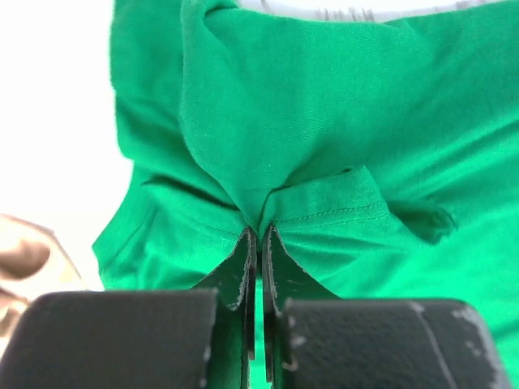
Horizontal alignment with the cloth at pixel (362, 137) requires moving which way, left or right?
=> right
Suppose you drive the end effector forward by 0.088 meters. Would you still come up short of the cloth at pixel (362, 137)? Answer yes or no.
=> no
